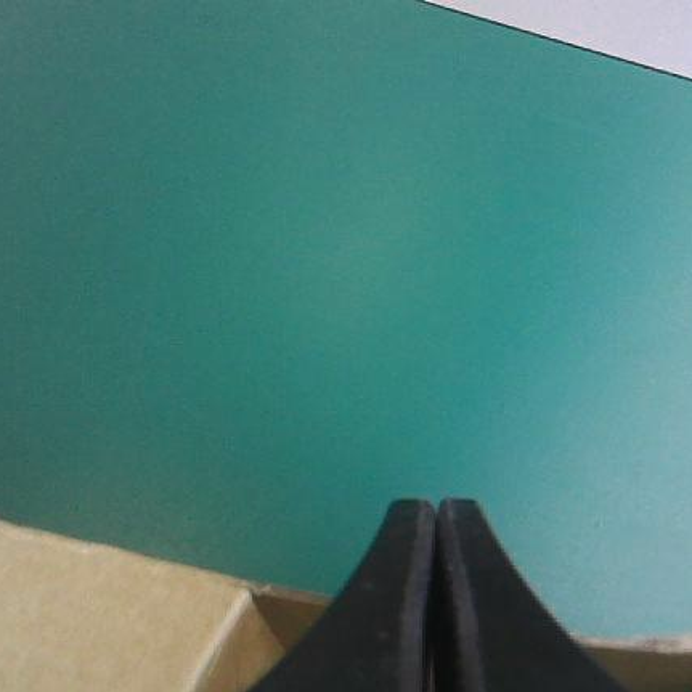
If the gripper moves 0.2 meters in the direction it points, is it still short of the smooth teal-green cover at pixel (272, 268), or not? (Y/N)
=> Y
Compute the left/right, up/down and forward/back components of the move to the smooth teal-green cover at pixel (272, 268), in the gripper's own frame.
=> left 0.088 meters, down 0.042 meters, forward 0.327 meters
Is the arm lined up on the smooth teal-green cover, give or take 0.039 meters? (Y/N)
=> N
